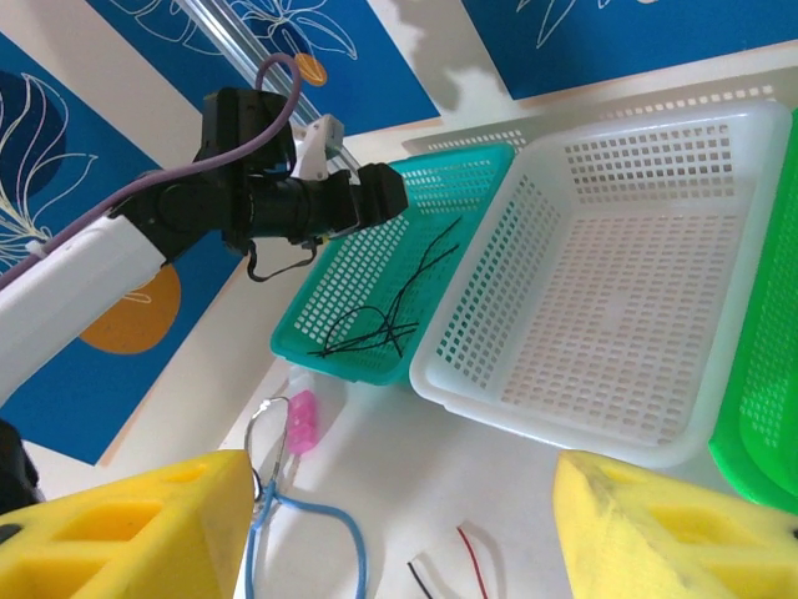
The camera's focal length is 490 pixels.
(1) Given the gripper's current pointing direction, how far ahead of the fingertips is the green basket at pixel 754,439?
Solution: 18.4 centimeters
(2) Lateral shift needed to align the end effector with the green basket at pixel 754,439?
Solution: right: 23.9 centimeters
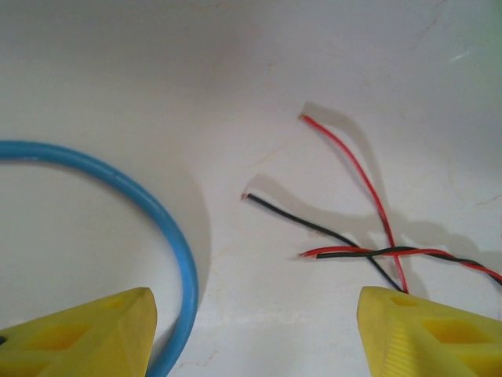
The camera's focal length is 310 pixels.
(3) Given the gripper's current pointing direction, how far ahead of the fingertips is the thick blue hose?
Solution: 5.8 centimeters
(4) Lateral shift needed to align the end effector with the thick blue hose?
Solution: left: 10.3 centimeters
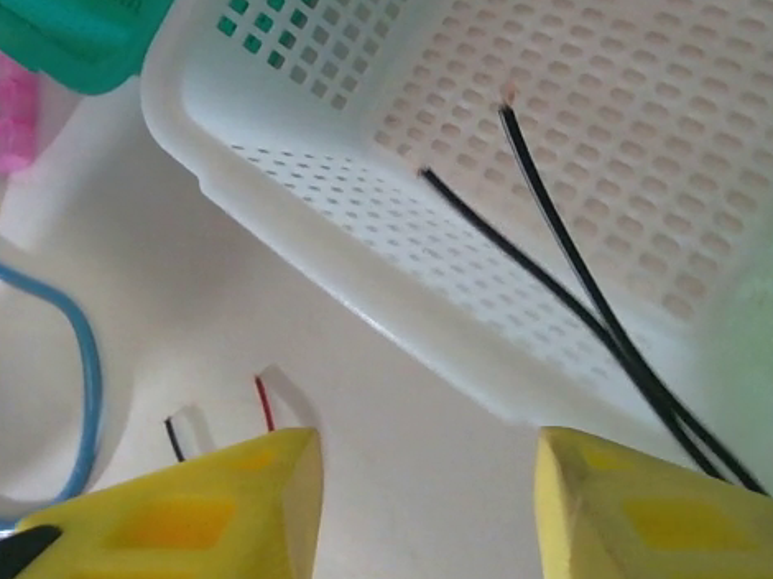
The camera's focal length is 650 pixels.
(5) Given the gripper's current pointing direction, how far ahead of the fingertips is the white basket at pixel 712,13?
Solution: 21.3 centimeters
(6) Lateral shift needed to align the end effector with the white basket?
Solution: right: 11.9 centimeters
